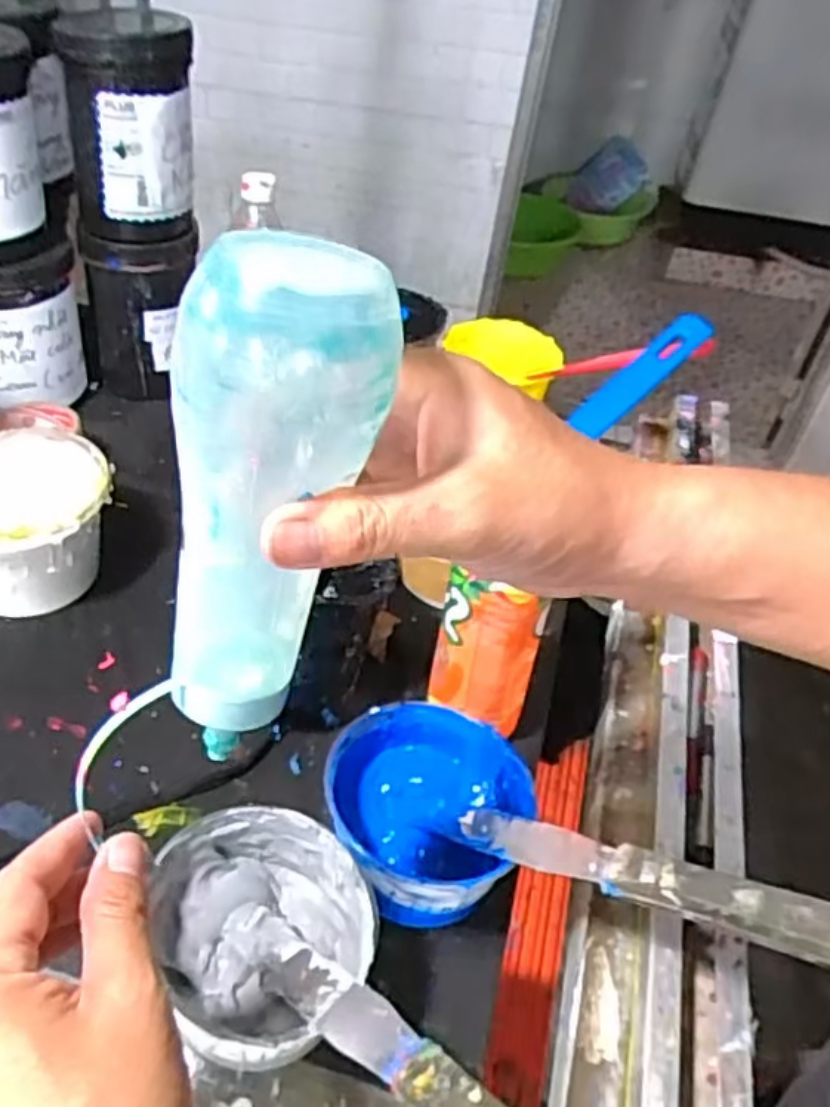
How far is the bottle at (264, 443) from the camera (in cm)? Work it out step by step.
Edge pixels: (306, 237), (216, 732)
Actual span ≈ 15.9 cm
Span in the image = √((306 − 216)² + (732 − 237)²) = 503 px
Focal length ≈ 870 px
Depth = focal length × actual span ÷ span in the image = 870 × 15.9 ÷ 503 = 27.5 cm
